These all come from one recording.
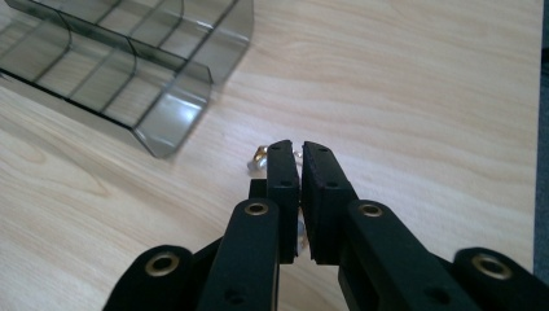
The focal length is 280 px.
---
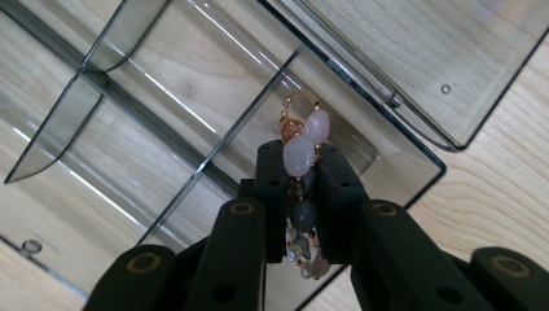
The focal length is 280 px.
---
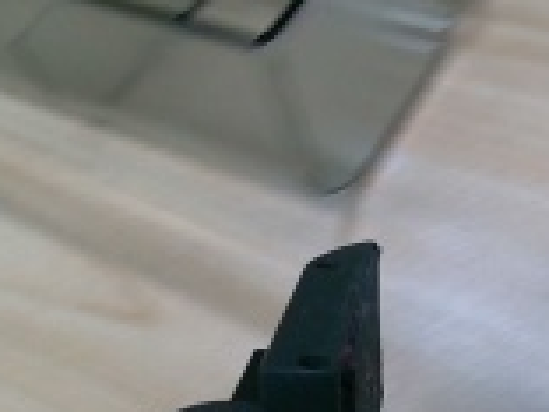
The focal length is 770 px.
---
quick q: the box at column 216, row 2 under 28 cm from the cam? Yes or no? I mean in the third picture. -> yes
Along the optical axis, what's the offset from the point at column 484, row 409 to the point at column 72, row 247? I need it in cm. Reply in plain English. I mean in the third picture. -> It's 4.3 cm farther away.
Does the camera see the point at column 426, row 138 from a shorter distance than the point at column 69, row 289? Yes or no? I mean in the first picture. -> no
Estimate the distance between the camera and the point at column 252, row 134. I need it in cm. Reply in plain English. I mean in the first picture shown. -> Maybe 18.2 cm.
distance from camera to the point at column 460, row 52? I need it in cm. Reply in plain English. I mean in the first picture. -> It's roughly 21.6 cm from the lens.
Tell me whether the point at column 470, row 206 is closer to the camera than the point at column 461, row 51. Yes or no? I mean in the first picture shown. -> yes
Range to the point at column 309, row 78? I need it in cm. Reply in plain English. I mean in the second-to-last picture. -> Roughly 12.7 cm.
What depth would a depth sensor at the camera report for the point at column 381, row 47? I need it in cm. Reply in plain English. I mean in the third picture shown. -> It's 14.0 cm away.
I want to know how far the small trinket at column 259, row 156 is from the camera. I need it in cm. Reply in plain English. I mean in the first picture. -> That's 17.3 cm.
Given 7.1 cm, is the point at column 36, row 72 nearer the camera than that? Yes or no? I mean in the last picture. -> no
